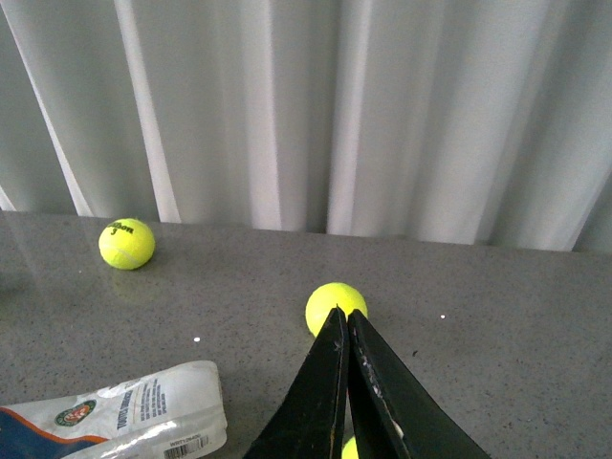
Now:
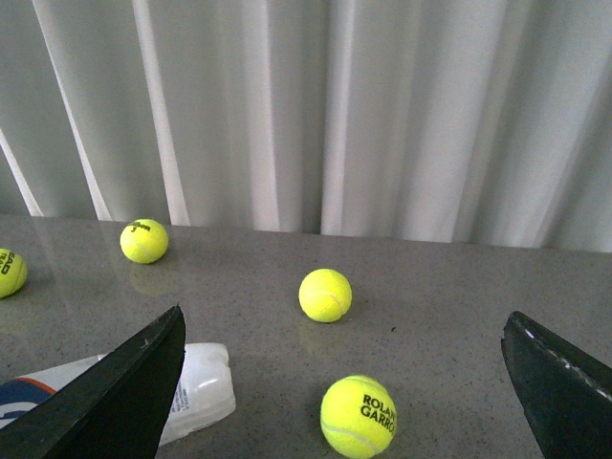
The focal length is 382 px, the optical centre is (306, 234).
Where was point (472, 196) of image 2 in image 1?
[499, 193]
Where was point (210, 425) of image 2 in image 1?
out of view
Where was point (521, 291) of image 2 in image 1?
[557, 304]
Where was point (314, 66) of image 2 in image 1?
[323, 41]
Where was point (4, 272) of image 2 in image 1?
out of view
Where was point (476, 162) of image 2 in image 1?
[506, 155]
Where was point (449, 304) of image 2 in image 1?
[477, 321]
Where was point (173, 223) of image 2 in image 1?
[162, 219]
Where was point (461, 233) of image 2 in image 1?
[484, 234]
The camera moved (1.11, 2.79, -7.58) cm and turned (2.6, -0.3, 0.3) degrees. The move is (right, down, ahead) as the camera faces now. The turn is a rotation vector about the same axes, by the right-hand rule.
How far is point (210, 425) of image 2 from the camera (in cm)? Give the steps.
In image 1: out of view, so can't triangulate
Depth by eye ≈ 36.9 cm
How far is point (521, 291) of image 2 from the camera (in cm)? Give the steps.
In image 1: (557, 304)
Lens distortion: small
Corrected for the turn = (557, 304) rotated by (-2.6, 0.3, -0.3) degrees = (563, 321)
Parallax in x = 563 − 521 = 42 px
Pixels from centre = 563 − 306 = 257 px
Depth = (focal length × move right − pixels from centre × move ahead) / parallax = (382 × 1.11 − 257 × (-7.58)) / 42 = (424.02 − (-1948.06)) / 42 = 2372.08 / 42 = 56.5 cm
